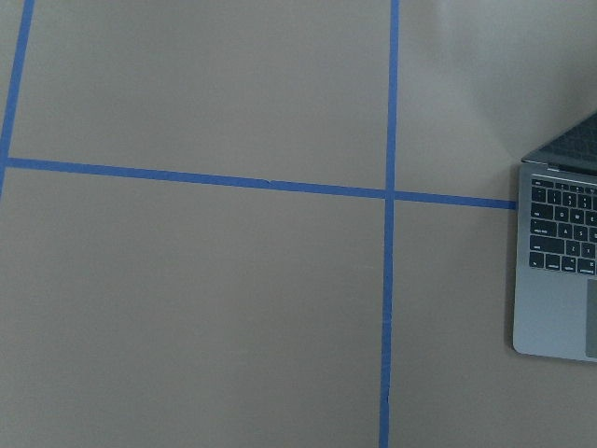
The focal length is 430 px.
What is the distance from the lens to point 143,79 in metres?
0.466

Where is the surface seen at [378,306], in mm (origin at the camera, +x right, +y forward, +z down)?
(85, 460, 86)

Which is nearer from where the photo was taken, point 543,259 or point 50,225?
point 50,225

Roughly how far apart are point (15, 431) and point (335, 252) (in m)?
0.353

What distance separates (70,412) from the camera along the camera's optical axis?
16.23 inches

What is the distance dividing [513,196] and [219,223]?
13.08 inches

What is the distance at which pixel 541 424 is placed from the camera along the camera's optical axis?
46.1cm

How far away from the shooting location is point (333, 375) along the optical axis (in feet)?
1.458

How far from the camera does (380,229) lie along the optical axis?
1.548 feet

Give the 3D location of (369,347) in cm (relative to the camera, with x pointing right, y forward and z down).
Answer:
(7.5, 45.3, 12.7)

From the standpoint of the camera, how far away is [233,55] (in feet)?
1.578

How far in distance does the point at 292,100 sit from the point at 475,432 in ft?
1.331

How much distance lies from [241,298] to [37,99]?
0.297 meters

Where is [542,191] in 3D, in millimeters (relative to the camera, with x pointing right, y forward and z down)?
(277, 491, -39)

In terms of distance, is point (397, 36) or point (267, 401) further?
point (397, 36)

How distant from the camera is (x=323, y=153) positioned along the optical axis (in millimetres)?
477

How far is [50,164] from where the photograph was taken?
442 millimetres

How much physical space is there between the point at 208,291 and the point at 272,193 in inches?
4.82

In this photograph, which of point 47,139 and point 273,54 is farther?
point 273,54

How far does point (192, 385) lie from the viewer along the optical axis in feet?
1.404

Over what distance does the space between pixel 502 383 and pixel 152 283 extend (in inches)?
15.07
